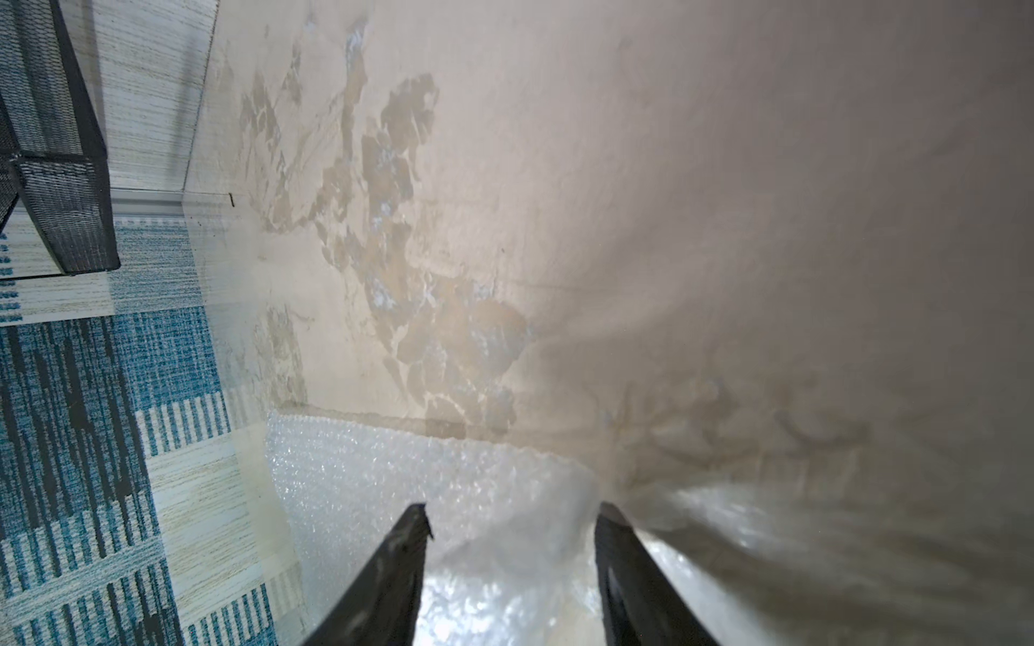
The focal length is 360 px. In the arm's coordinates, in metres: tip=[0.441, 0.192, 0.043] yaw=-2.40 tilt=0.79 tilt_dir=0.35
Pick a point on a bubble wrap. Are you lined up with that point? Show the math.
Bubble wrap: pixel (511, 501)
Where the gripper would land if lowered vertically: (565, 485)
Error right in the picture ≈ -0.022 m
Error up in the picture ≈ -0.015 m
Picture right, in the arm's axes = (cos(yaw), sin(yaw)) = (cos(-2.40), sin(-2.40)) = (-0.737, -0.675)
Picture up, in the arm's axes = (-sin(yaw), cos(yaw)) = (0.675, -0.737)
Move = error right × picture right + error up × picture up = -0.022 × (-0.737, -0.675) + (-0.015) × (0.675, -0.737) = (0.006, 0.026) m
Goal = tip + move = (0.441, 0.192) + (0.006, 0.026) = (0.447, 0.218) m
Distance to move = √(0.006² + 0.026²) = 0.027 m
Lined up (within 0.02 m)? 0.027 ≥ 0.02, so no
